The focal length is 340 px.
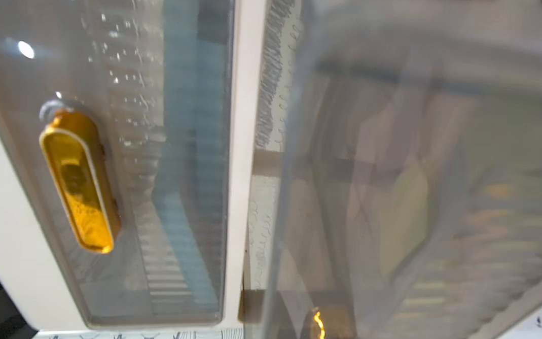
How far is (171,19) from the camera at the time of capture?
10.6 cm

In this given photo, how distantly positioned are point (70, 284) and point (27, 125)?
76 mm

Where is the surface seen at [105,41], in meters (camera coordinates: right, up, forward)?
(-0.044, 0.032, 0.108)

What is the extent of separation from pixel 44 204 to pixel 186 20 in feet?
0.29

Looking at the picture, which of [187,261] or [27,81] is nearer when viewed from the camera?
[27,81]

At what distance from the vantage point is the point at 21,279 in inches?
6.31

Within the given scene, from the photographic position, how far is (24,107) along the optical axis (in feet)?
0.39

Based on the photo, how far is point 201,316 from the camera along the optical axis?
184 millimetres

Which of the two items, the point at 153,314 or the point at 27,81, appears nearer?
the point at 27,81

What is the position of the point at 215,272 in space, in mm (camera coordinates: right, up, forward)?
(-26, -47, 168)

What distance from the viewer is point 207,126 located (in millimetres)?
126

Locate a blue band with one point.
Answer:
(180, 128)

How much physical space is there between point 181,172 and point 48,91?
43mm

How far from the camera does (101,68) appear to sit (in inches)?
4.40

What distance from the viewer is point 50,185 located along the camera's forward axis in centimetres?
13.8

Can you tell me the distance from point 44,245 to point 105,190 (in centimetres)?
4.2

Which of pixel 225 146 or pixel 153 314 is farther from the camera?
pixel 153 314

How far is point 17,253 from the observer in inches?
6.00
